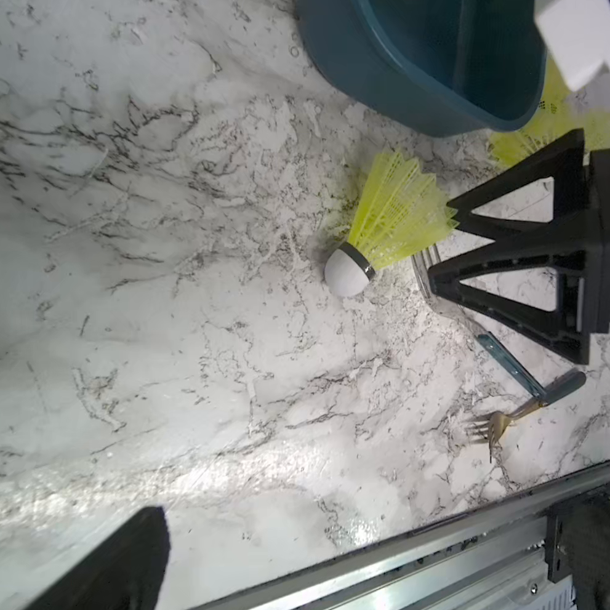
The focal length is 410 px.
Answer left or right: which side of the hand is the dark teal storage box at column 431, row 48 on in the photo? right
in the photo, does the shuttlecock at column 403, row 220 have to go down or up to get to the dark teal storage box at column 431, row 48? up
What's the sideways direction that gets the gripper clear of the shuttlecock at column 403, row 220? left
